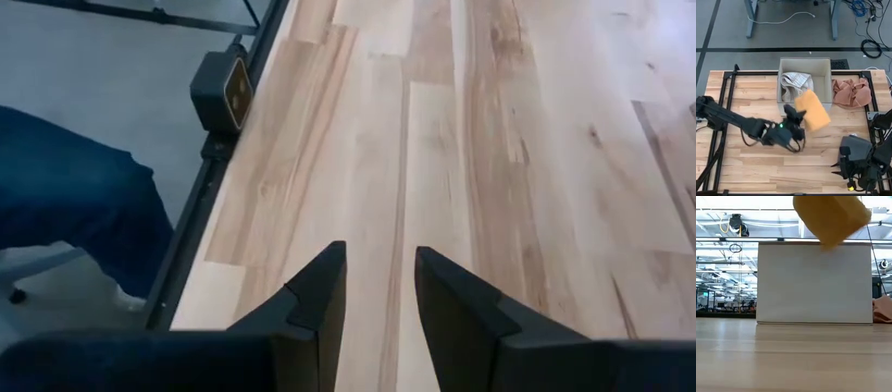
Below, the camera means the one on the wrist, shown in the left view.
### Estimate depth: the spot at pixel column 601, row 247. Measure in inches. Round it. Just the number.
10

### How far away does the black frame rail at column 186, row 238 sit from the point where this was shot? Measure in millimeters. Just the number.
244

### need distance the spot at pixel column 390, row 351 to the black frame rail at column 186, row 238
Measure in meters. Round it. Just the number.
0.16

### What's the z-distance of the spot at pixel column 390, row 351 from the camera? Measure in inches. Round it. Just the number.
8

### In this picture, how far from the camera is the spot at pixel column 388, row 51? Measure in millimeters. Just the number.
357

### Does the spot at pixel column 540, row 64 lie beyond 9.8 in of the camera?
yes

